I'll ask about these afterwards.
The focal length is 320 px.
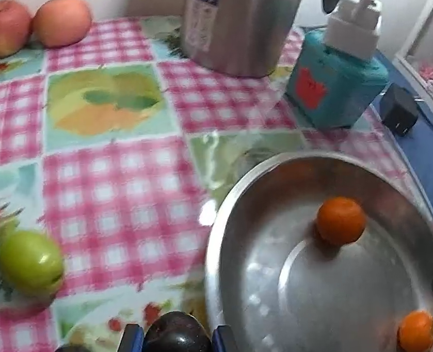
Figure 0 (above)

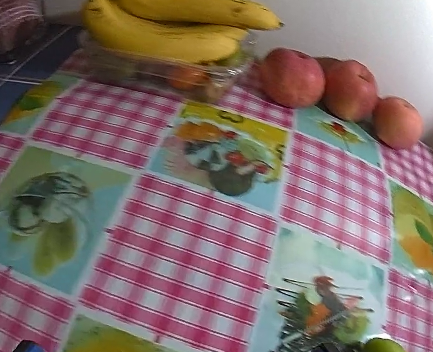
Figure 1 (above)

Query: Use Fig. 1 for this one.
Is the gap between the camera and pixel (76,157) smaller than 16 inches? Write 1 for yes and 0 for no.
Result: 1
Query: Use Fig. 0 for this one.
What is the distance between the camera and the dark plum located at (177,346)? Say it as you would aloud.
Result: Four inches
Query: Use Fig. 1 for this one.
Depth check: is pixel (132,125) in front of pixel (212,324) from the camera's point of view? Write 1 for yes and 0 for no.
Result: 0
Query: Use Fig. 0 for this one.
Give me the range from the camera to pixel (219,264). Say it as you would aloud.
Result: Seven inches
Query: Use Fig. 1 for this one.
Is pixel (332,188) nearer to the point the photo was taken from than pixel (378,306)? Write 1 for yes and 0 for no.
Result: 0
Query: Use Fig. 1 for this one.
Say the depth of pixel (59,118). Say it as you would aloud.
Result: Twelve inches
